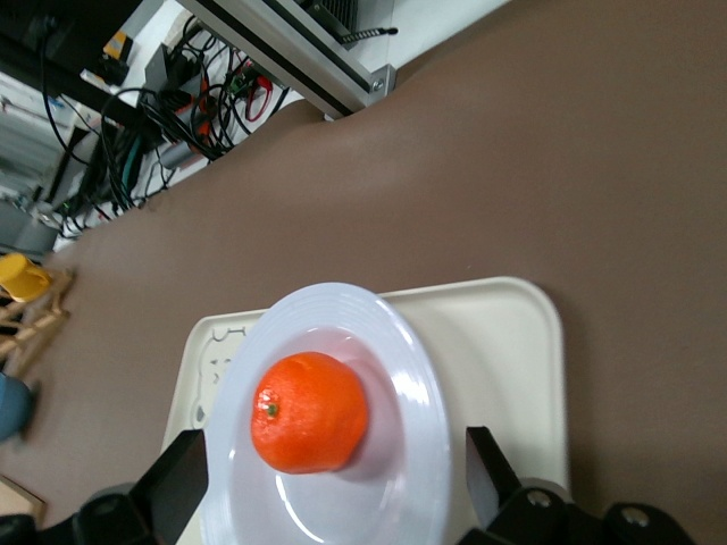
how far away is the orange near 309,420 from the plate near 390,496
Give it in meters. 0.069 m
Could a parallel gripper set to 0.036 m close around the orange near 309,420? no
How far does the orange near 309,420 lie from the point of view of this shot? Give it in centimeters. 25.2 cm
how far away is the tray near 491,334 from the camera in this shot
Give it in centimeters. 24.8 cm
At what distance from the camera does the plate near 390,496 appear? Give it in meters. 0.262 m
